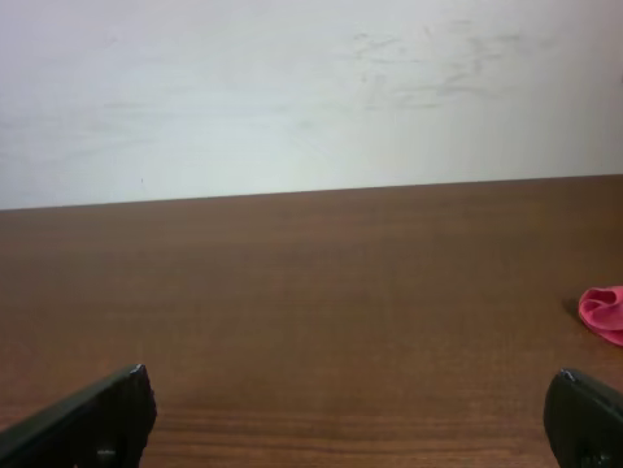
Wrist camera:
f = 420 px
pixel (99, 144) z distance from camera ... 25.4 inches
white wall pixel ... (326, 91)
